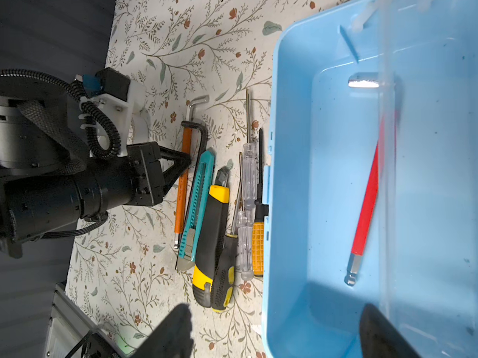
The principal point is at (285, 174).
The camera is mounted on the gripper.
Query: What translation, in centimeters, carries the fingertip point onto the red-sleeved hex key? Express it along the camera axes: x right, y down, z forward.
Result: (8.3, -2.4, 13.8)
